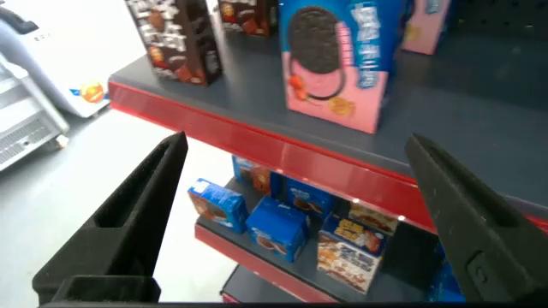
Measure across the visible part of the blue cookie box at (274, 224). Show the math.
True size ~ 12.7 cm
Opposite edges: (252, 212), (305, 242)
Apparent size = sqrt((305 - 252)**2 + (242 - 212)**2) = 61 px
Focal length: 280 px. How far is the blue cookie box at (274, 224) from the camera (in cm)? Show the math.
Depth = focal length * true size / apparent size = 280 * 12.7 / 61 = 58.3 cm
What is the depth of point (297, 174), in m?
0.29
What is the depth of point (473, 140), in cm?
24.8
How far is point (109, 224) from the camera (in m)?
0.08
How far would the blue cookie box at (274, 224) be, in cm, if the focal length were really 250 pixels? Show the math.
Depth = focal length * true size / apparent size = 250 * 12.7 / 61 = 52.0 cm
